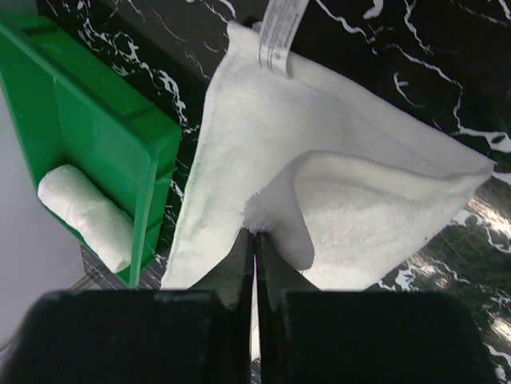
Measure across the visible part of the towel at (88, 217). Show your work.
Real span ≈ 6.9 cm
Edge pixels: (76, 231), (107, 199)
Apparent span = √((107 − 76)² + (231 − 199)²) = 45 px
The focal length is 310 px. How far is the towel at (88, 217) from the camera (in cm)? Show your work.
Distance from the camera = focal length × real span / apparent span = 310 × 6.9 / 45 = 47.5 cm
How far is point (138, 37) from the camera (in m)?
0.296
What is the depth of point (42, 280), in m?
0.786
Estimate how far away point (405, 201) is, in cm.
20.0
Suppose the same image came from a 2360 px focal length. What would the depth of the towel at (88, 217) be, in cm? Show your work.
Distance from the camera = focal length × real span / apparent span = 2360 × 6.9 / 45 = 361.9 cm
